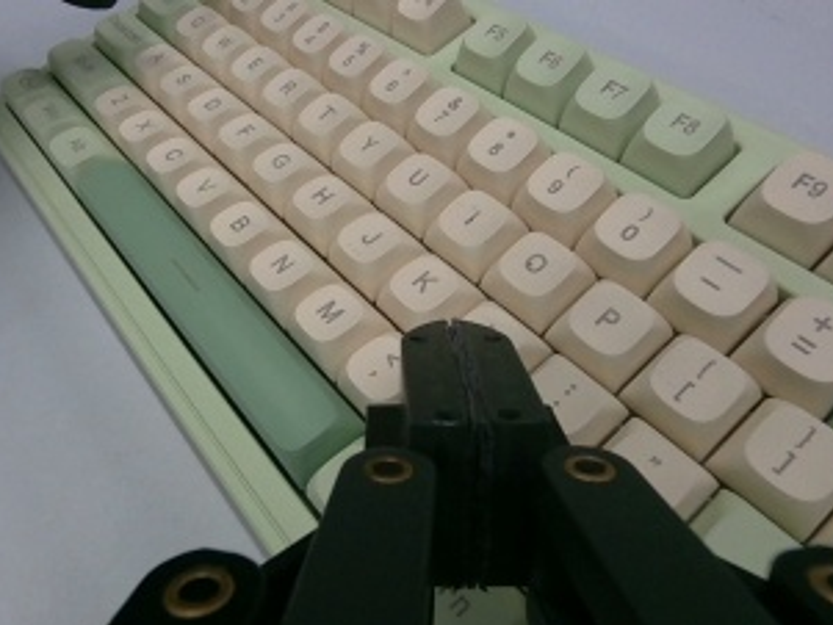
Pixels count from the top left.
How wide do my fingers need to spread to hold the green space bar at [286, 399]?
1.8 cm.
